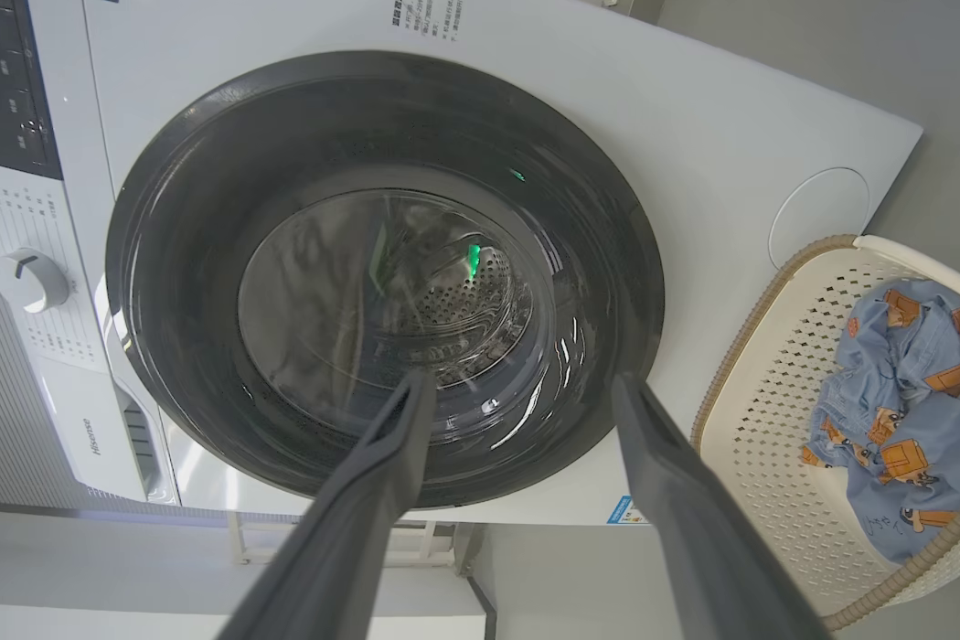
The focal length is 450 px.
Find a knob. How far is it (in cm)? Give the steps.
Location: (29, 279)
Edges: (20, 248), (39, 312)
Size in pixels = √((39 − 20)² + (312 − 248)²) = 67 px
Actual size ≈ 5.3 cm
Distance = focal length × actual size / size in pixels = 450 × 5.3 / 67 = 35.6 cm
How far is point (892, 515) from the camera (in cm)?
33.7
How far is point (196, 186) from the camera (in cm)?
30.0
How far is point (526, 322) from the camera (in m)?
0.454
